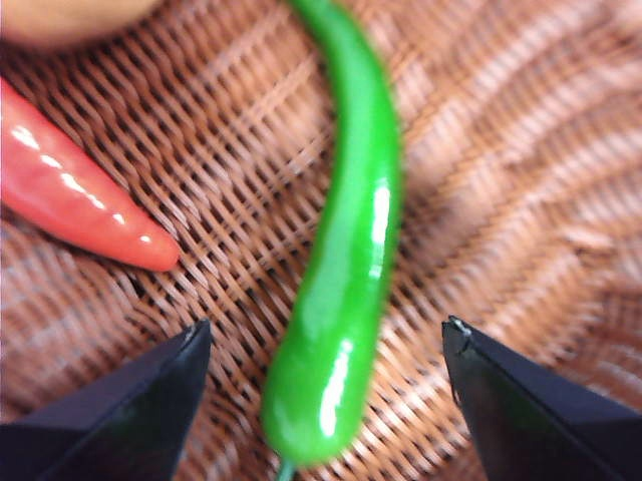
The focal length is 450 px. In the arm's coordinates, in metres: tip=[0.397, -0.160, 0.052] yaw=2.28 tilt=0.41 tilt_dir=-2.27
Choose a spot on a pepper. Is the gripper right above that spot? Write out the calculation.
Pepper: pixel (341, 261)
Where the gripper would land: (329, 330)
Offset right in the image ≈ 0.003 m
Offset up in the image ≈ 0.021 m
Image right, in the arm's axes = (cos(yaw), sin(yaw)) = (cos(2.28), sin(2.28)) = (-0.651, 0.759)
Image up, in the arm's axes = (-sin(yaw), cos(yaw)) = (-0.759, -0.651)
Move = offset right × image right + offset up × image up = 0.003 × (-0.651, 0.759) + 0.021 × (-0.759, -0.651) = (-0.018, -0.011) m
Goal = tip + move = (0.397, -0.160) + (-0.018, -0.011) = (0.379, -0.171) m
Length of the move = √((-0.018)² + (-0.011)²) = 0.021 m
Lined up (within 0.02 m)? 0.021 ≥ 0.02, so no
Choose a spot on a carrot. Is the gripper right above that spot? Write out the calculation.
Carrot: pixel (69, 190)
Where the gripper would land: (329, 330)
Offset right in the image ≈ -0.083 m
Offset up in the image ≈ 0.043 m
Image right, in the arm's axes = (cos(yaw), sin(yaw)) = (cos(2.28), sin(2.28)) = (-0.651, 0.759)
Image up, in the arm's axes = (-sin(yaw), cos(yaw)) = (-0.759, -0.651)
Move = offset right × image right + offset up × image up = -0.083 × (-0.651, 0.759) + 0.043 × (-0.759, -0.651) = (0.021, -0.091) m
Goal = tip + move = (0.397, -0.160) + (0.021, -0.091) = (0.418, -0.251) m
Length of the move = √(0.021² + (-0.091)²) = 0.093 m
Lined up (within 0.02 m)? 0.093 ≥ 0.02, so no
